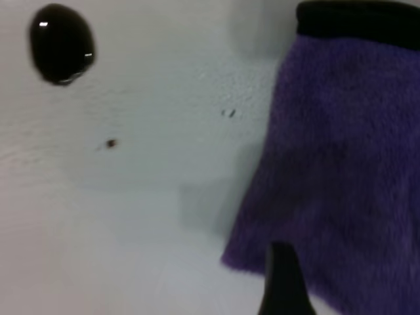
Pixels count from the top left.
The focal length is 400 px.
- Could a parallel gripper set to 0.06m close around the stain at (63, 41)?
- Yes
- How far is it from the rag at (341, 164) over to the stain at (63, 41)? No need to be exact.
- Roughly 0.13m in a straight line.
